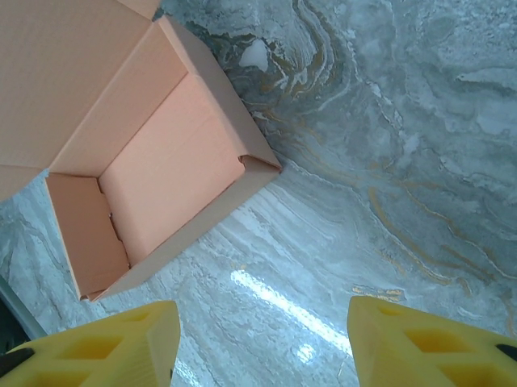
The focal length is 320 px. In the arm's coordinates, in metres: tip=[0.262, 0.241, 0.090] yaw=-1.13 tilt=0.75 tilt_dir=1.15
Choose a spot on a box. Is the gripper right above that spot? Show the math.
Box: pixel (117, 101)
Going straight down, the gripper lands at: (342, 276)
Offset right in the image ≈ -0.135 m
Offset up in the image ≈ 0.110 m
Image right, in the arm's axes = (cos(yaw), sin(yaw)) = (cos(-1.13), sin(-1.13)) = (0.427, -0.904)
Image up, in the arm's axes = (-sin(yaw), cos(yaw)) = (0.904, 0.427)
Move = offset right · image right + offset up · image up = -0.135 · (0.427, -0.904) + 0.110 · (0.904, 0.427) = (0.042, 0.169) m
Target = tip + move = (0.262, 0.241) + (0.042, 0.169) = (0.304, 0.410) m
Distance to move = √(0.042² + 0.169²) = 0.174 m
Lined up (within 0.02 m)? 0.174 ≥ 0.02, so no
